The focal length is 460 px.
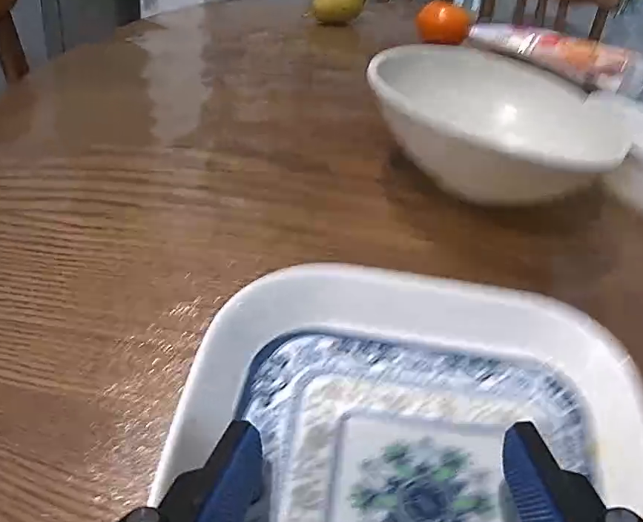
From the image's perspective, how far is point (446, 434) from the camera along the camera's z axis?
0.452 ft

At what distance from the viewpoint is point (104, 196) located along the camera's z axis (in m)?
0.230

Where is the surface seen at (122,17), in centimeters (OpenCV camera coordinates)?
(-64.5, -77.1, 118.7)

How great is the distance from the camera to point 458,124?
0.883ft

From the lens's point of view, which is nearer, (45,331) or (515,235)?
(45,331)

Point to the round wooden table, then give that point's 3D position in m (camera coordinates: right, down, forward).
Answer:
(54, 273), at (-0.126, 0.002, 0.188)

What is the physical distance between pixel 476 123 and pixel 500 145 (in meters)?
0.112

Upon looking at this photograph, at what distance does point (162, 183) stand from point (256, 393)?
14.4 cm

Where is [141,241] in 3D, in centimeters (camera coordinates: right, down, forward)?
(-8.6, -1.1, 20.4)

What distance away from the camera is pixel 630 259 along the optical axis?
0.218 meters

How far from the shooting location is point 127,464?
0.127 metres

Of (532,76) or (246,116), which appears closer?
(532,76)

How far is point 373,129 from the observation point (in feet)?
0.967

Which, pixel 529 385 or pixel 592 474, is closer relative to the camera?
pixel 592 474

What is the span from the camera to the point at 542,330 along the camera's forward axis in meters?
0.162

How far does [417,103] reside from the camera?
0.830 feet

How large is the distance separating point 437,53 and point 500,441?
22.7 cm

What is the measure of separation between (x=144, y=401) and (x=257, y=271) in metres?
0.073
